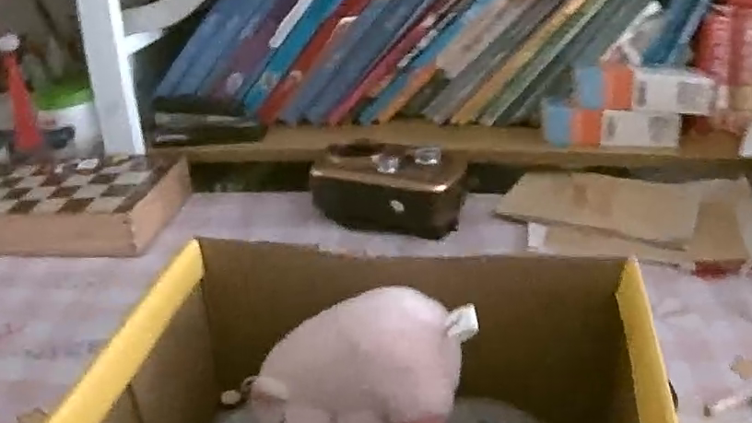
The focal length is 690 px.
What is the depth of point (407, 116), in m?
0.771
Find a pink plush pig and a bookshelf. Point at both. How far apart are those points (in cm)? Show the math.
Pink plush pig: pixel (365, 375), depth ≈ 31.1 cm
Bookshelf: pixel (425, 48), depth ≈ 71.8 cm
Offset in the image plane ≈ 30.7 cm
Depth offset = 71.8 − 31.1 = 40.7 cm
Straight-line distance = √(offset in the image plane² + depth offset²) = √(30.7² + 40.7²) = 51.0 cm
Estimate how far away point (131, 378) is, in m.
0.311
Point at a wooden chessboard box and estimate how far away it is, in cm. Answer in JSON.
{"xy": [52, 209], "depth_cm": 62.5}
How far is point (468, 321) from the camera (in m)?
0.301
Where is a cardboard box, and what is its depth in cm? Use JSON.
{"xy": [167, 311], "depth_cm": 34.8}
